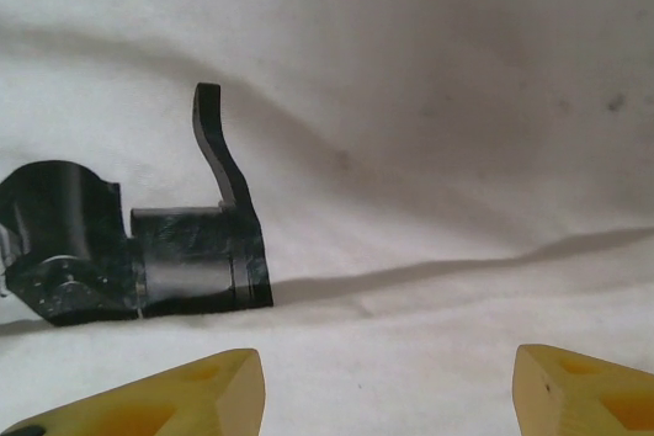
Seen from the hand camera, aiming at the cloth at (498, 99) calls for a shift up.
Relative to the gripper, the cloth is on the right.
The approach depth from the fingertips to the cloth is about 5.5 centimeters.
